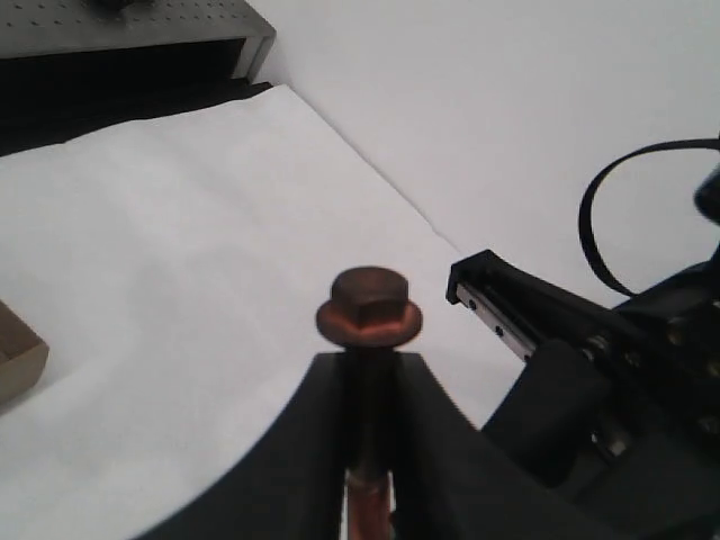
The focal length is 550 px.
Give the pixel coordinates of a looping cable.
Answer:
(585, 219)

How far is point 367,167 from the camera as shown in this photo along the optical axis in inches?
32.60

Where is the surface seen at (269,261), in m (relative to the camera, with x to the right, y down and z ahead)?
(-0.097, 0.017, 0.592)

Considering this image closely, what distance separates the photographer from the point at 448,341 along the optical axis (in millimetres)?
670

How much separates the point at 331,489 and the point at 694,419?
0.428ft

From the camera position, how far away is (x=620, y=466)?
149mm

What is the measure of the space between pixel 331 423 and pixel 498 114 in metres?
0.665

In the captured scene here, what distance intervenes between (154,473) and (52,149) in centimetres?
32.2

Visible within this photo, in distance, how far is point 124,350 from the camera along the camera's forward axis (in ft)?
1.451

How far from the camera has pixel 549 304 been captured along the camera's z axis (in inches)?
7.73

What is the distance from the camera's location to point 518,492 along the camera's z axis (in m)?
0.068

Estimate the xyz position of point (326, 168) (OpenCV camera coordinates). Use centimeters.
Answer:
(-4.7, -10.8, 76.9)

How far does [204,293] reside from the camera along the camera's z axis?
0.520 metres

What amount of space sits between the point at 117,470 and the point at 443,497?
0.385m

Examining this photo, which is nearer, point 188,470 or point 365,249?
point 188,470

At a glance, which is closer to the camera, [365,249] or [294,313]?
[294,313]

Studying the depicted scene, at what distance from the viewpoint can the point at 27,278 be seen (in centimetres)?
43.7

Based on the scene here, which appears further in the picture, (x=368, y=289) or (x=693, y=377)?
(x=693, y=377)
